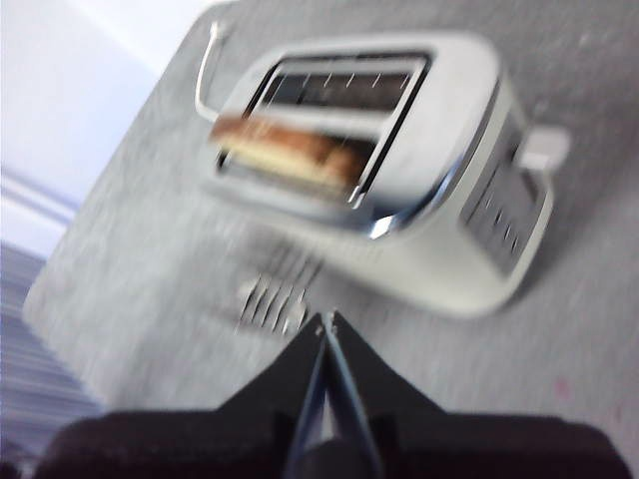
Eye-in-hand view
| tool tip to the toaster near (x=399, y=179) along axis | 14.8 centimetres |
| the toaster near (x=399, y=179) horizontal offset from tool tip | right by 4.1 centimetres |
